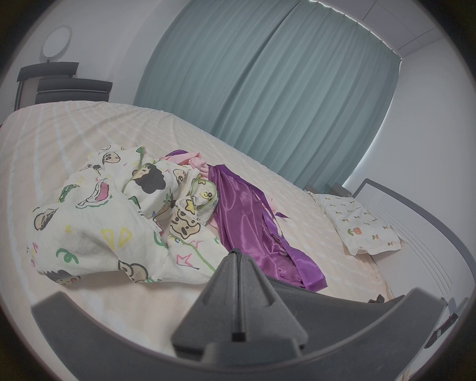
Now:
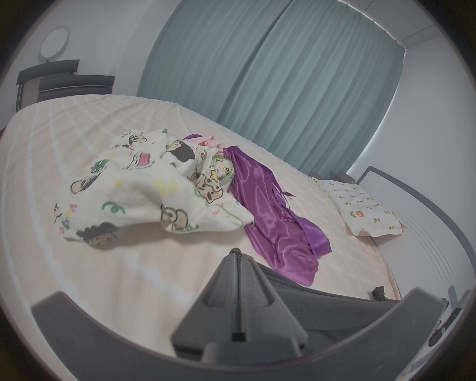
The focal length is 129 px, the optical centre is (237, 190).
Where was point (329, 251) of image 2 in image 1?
[325, 286]
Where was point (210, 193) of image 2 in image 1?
[184, 228]
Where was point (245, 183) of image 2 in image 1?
[230, 211]
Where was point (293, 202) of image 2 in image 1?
[286, 224]
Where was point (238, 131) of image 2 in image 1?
[233, 142]
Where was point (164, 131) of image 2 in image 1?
[139, 150]
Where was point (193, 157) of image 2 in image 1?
[162, 186]
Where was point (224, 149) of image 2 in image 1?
[210, 168]
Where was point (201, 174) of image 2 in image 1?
[175, 205]
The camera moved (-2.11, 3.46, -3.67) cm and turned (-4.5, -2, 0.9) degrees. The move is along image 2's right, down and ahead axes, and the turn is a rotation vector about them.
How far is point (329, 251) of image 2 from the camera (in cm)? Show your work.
Match in image 1: (325, 286)
Lens distortion: too large to triangulate
Depth ~ 22.1 cm
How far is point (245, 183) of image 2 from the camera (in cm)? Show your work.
Match in image 1: (230, 211)
Lens distortion: small
Without the rotation = (230, 211) rotated by (4.5, 2, -0.9) degrees = (235, 201)
Parallax in y = 201 - 183 = 18 px
Pixels from centre = 201 - 190 = 11 px
Depth = (focal length * move down - pixels from centre * move ahead) / parallax = (129 * 3.46 - 11 * (-3.67)) / 18 = (446.34 - (-40.37)) / 18 = 486.71 / 18 = 27.0 cm
